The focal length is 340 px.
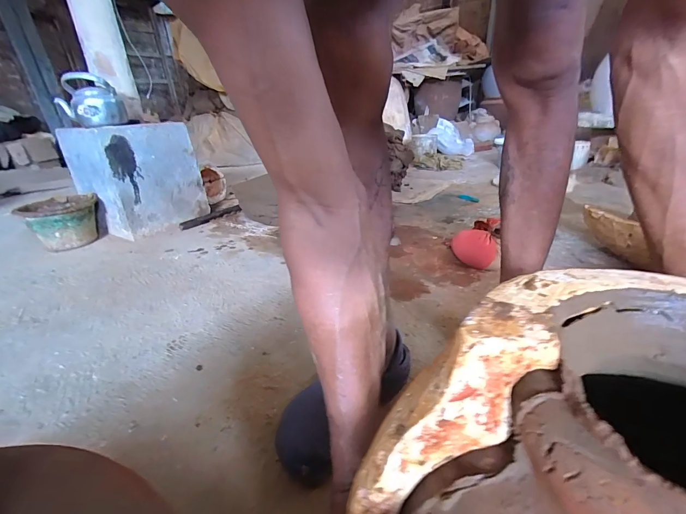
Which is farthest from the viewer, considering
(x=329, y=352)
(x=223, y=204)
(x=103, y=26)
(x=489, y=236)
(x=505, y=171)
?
(x=223, y=204)

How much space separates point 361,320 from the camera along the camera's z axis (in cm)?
29.3

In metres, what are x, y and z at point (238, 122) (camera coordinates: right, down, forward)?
(-0.787, -1.008, 2.519)

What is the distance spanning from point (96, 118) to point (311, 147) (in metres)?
1.222

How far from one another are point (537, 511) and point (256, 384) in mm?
516

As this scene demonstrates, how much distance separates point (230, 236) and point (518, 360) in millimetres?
1202

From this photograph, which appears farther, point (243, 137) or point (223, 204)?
point (243, 137)

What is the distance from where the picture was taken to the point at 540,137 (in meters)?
0.444

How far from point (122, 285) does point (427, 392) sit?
1.009 meters

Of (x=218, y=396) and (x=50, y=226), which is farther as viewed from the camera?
(x=50, y=226)

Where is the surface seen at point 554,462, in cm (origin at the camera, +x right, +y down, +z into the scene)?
(7.8, 7.6, 12.4)

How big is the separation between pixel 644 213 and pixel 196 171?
4.952ft

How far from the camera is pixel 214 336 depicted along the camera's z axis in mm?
715

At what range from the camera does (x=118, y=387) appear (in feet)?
1.966

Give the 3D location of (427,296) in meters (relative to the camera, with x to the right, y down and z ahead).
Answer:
(0.197, 0.093, 0.786)

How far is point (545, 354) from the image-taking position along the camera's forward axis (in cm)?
14.7

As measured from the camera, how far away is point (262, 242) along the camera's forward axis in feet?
3.875

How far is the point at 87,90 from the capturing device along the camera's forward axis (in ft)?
3.571

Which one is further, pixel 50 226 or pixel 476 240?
pixel 50 226

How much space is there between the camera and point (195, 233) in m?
1.323

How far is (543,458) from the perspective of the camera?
12.8cm

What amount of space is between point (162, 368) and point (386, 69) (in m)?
0.625

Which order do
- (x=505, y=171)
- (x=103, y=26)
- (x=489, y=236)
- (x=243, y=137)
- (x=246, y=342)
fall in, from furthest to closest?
(x=243, y=137) > (x=103, y=26) > (x=489, y=236) > (x=246, y=342) > (x=505, y=171)
